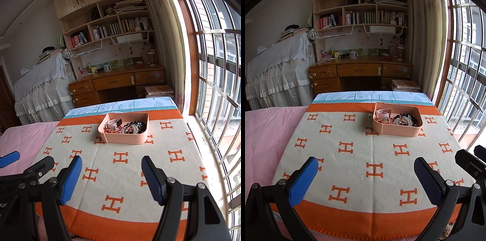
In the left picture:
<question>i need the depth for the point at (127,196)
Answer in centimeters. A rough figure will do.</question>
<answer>23</answer>
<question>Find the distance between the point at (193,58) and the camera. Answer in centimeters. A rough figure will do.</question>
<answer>69</answer>
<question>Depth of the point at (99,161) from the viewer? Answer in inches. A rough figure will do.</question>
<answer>13</answer>
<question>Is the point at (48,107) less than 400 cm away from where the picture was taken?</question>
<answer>yes</answer>
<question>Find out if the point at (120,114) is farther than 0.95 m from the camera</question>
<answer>no</answer>
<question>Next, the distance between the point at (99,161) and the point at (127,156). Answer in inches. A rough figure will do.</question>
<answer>4</answer>
